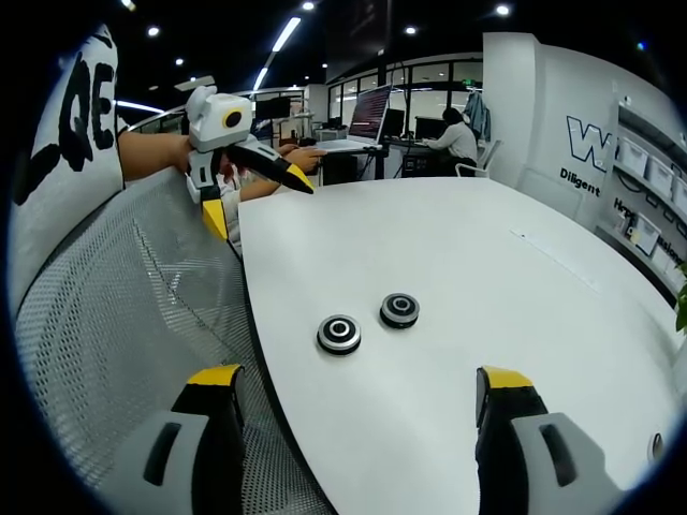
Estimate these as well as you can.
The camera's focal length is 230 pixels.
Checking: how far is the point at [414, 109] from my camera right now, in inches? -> Roughly 127.4 in from the viewpoint.
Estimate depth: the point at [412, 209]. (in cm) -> Roughly 52.7 cm from the viewpoint.
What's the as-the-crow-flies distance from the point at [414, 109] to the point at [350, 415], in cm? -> They're about 431.3 cm apart.
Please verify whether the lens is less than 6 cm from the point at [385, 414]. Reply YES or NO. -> NO
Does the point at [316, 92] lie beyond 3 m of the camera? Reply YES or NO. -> YES
